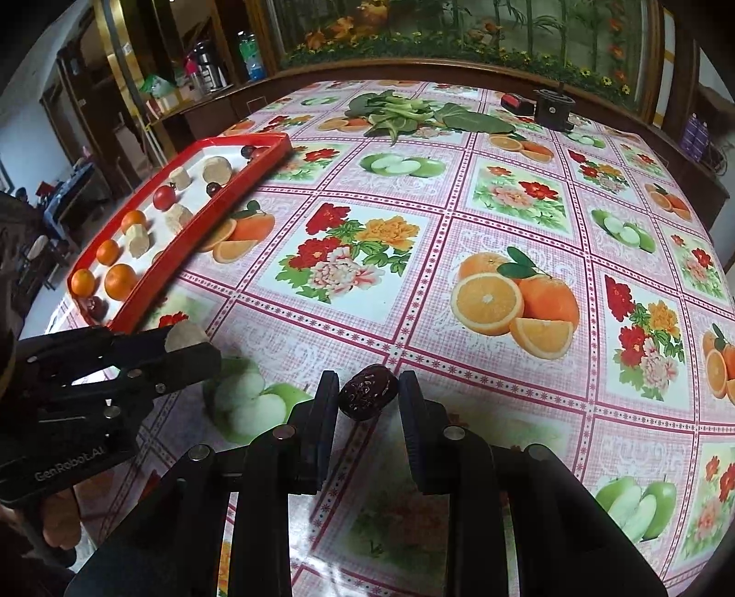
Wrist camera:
Operator: what is distance of the point at (533, 291) to the camera
[A] 343 millimetres
[B] 161 millimetres
Robot: B
Operator: So which is further, the point at (332, 515) or the point at (522, 194)?
[A] the point at (332, 515)
[B] the point at (522, 194)
Robot: B
Operator: I want to know how far the point at (520, 421) is from the camera.
[A] 77 millimetres
[B] 190 millimetres
[C] 121 millimetres
[D] 49 millimetres
Robot: C
